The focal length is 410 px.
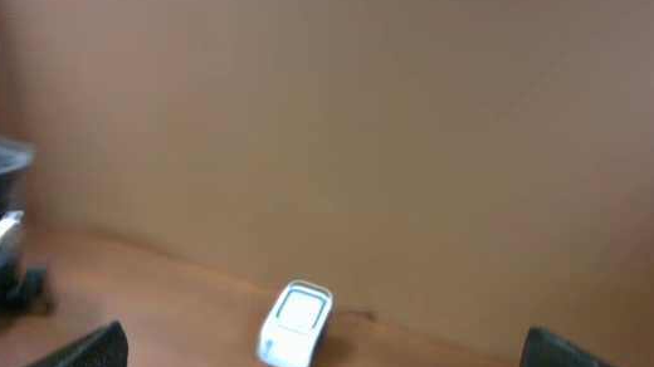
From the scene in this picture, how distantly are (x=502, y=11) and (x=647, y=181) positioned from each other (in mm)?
317

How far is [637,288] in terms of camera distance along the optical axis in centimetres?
62.5

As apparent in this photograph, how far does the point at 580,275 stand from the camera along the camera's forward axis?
2.127ft

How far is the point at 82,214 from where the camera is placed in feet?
3.263

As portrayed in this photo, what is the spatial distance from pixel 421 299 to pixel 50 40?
930 millimetres

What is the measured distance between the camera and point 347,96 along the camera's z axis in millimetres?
688

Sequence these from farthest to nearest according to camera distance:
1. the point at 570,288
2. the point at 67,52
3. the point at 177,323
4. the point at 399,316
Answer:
the point at 67,52 > the point at 399,316 > the point at 177,323 > the point at 570,288

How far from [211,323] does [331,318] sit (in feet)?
0.736

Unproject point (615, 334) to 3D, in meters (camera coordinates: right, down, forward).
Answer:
(0.473, 0.248, 0.657)

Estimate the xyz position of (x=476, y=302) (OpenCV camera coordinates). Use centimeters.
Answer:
(26.6, 21.2, 72.1)

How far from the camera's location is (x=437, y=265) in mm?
726

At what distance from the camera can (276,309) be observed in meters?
0.677

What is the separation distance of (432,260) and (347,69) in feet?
1.192

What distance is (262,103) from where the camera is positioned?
746 mm

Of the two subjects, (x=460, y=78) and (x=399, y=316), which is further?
(x=399, y=316)

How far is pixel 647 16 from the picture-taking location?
0.520 meters

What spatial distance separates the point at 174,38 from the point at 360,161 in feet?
1.371

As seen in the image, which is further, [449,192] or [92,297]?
[92,297]

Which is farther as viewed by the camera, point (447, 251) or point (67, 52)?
point (67, 52)

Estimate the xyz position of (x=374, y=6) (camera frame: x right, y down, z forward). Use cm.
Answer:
(7.2, -27.0, 63.2)

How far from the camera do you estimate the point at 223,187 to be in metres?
0.832

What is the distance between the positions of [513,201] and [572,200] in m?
0.083

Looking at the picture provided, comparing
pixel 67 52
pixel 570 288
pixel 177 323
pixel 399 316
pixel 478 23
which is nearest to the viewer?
pixel 478 23
